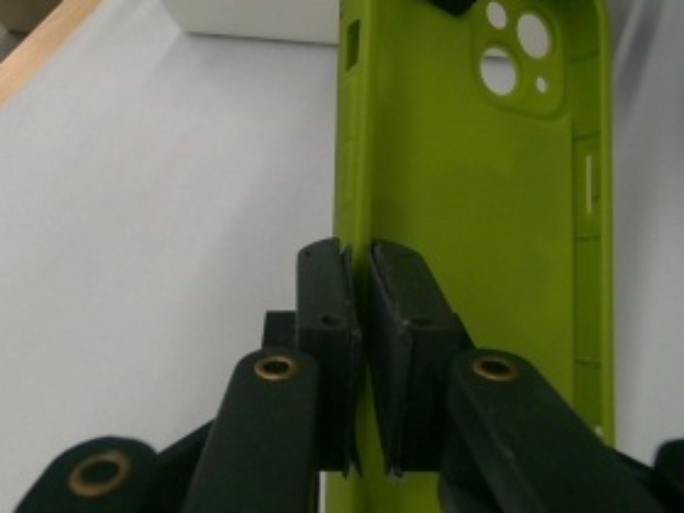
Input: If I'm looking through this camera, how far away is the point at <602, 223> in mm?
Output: 157 mm
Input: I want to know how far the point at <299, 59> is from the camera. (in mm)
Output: 320 mm
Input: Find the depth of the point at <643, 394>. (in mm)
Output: 183 mm
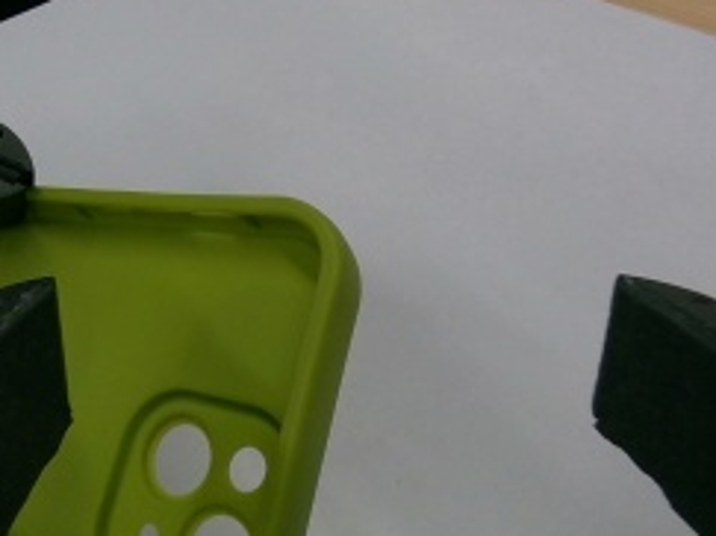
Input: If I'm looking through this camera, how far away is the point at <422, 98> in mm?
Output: 361 mm
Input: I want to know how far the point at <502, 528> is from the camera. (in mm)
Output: 203 mm
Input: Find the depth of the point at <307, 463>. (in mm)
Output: 101 mm
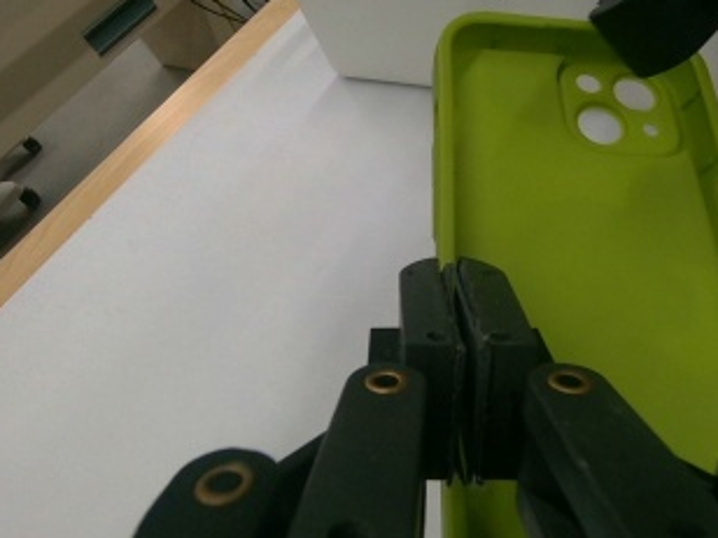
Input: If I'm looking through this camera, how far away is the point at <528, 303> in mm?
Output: 99 mm
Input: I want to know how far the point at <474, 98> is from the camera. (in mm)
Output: 128 mm
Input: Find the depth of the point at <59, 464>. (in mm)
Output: 276 mm
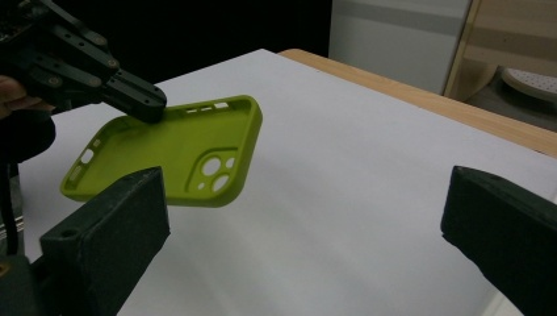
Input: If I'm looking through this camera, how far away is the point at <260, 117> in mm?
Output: 181 mm
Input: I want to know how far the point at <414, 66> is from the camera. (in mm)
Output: 1457 mm
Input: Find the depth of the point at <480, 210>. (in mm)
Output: 79 mm
